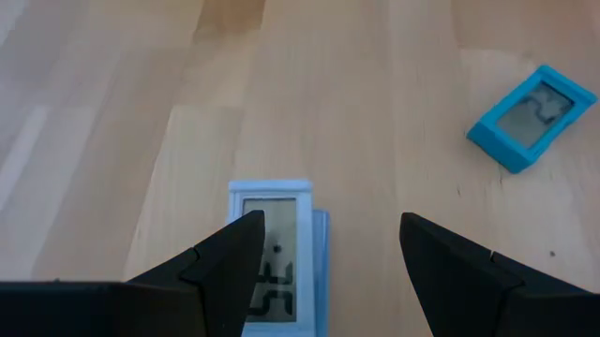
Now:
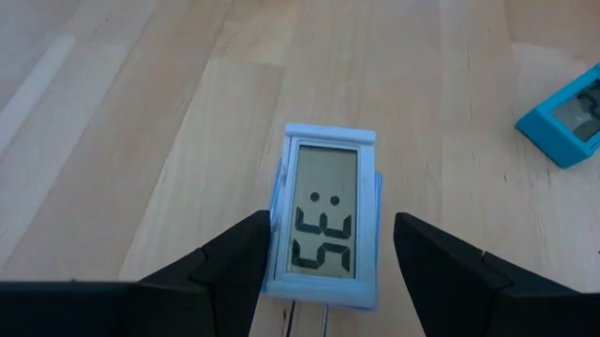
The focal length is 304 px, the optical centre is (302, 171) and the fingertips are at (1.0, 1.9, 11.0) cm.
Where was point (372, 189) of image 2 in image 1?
[310, 234]
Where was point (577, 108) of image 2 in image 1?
[522, 113]
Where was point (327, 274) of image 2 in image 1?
[272, 320]
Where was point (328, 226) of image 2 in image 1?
[272, 274]
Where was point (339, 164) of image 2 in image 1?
[280, 212]
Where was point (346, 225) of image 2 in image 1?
[288, 271]
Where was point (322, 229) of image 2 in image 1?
[266, 278]
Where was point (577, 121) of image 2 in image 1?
[521, 128]
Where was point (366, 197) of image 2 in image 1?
[304, 242]
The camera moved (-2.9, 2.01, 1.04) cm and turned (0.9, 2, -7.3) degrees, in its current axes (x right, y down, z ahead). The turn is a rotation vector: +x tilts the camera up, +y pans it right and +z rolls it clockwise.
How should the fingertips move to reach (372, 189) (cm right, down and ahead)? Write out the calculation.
In image 1: (310, 234)
Lens distortion: small
Without the rotation = (310, 234) rotated by (-0.9, -2, 7.3) degrees = (291, 239)
Disparity in x = 291 - 372 = -81 px
Pixels from centre = 291 - 302 = -11 px
Depth = (focal length * move right - pixels from centre * move ahead) / disparity = (304 * (-2.9) - (-11) * 1.04) / (-81) = (-881.6 - (-11.44)) / (-81) = -870.16 / (-81) = 10.7 cm
Right of the camera = (x - centre x) * depth / focal length = (372 - 302) * 10.7 / 304 = 2.5 cm
Down from the camera = (y - centre y) * depth / focal length = (189 - 171) * 10.7 / 304 = 0.6 cm
Offset = (right, down, depth) - fingertips = (2.5, 0.6, 10.7) - (1.0, 1.9, 11.0) = (1.5, -1.3, -0.3) cm
Between the fingers? maybe
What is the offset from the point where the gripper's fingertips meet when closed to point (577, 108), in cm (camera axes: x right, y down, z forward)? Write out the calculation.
In image 1: (522, 113)
Lens distortion: small
Without the rotation = (522, 113) rotated by (-0.9, -2, 7.3) degrees = (511, 146)
Disparity in x = 511 - 577 = -66 px
Pixels from centre = 511 - 302 = 209 px
Depth = (focal length * move right - pixels from centre * move ahead) / disparity = (304 * (-2.9) - 209 * 1.04) / (-66) = (-881.6 - 217.36) / (-66) = -1098.96 / (-66) = 16.7 cm
Right of the camera ≈ 15.3 cm
Down from the camera ≈ -3.5 cm
Offset = (right, down, depth) - fingertips = (15.3, -3.5, 16.7) - (1.0, 1.9, 11.0) = (14.3, -5.4, 5.7) cm
Between the fingers? no
